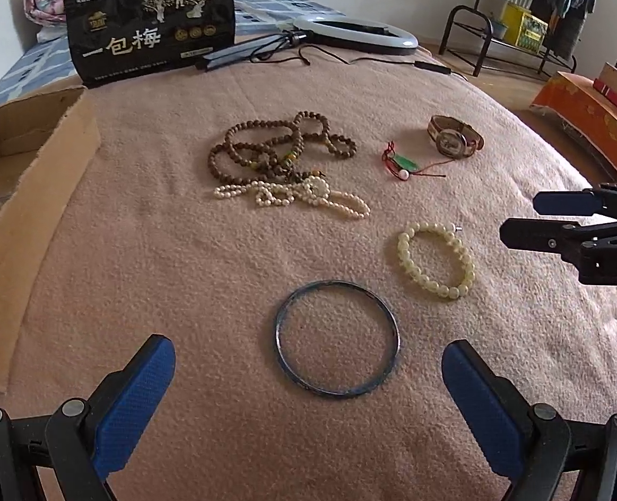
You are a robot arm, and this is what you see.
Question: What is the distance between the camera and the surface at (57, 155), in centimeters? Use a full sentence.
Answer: From where the picture was taken, the surface at (57, 155) is about 18 cm away.

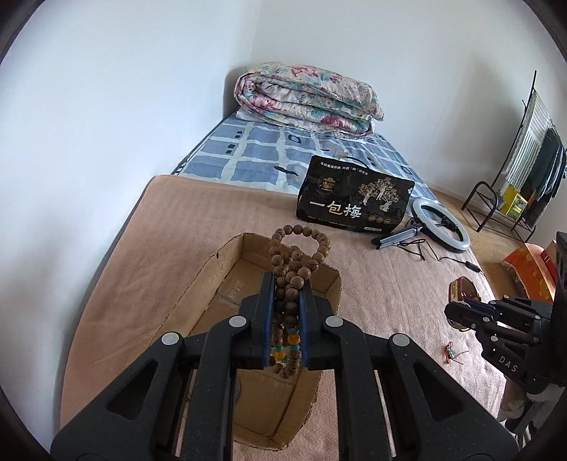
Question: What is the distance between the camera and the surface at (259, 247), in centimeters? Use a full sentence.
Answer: From where the picture was taken, the surface at (259, 247) is about 34 cm away.

